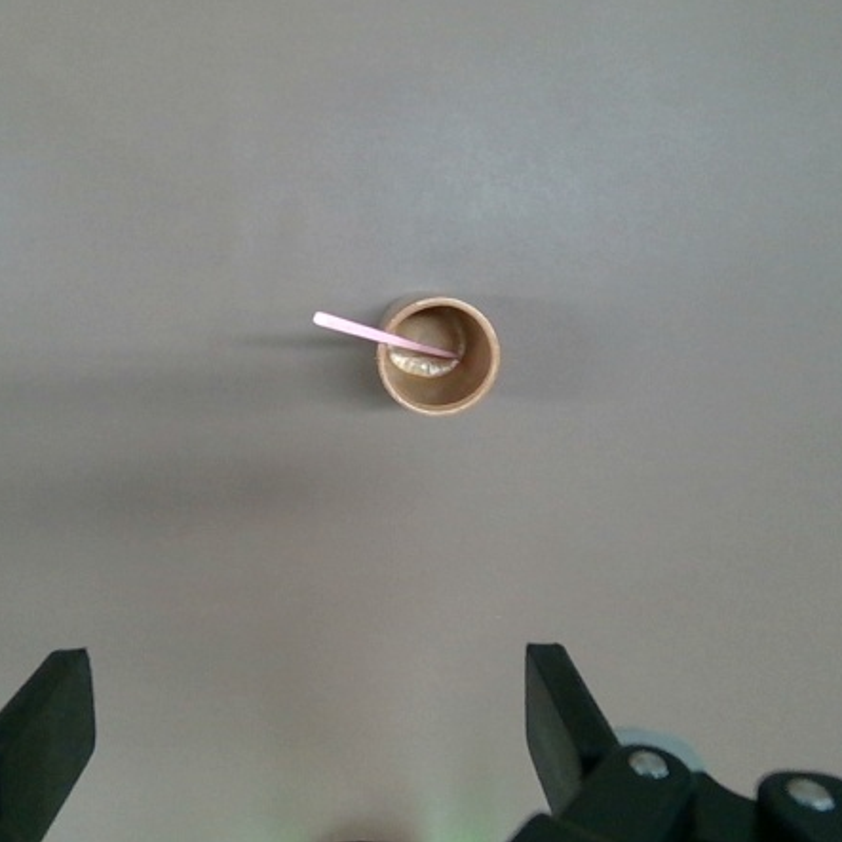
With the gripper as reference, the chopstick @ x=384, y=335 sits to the right.
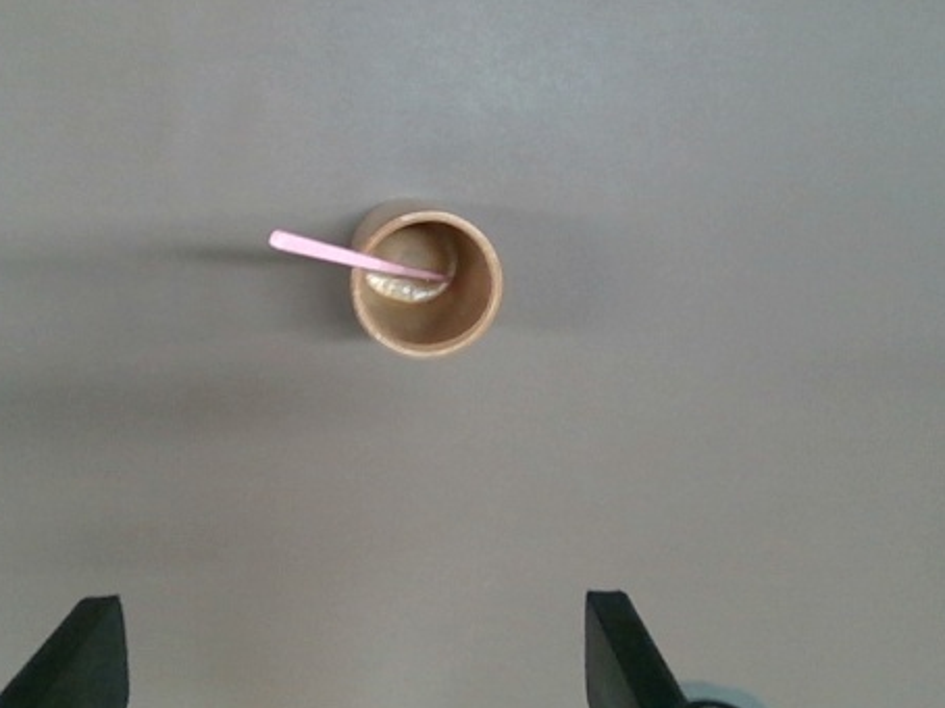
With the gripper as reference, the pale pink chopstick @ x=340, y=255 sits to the left.
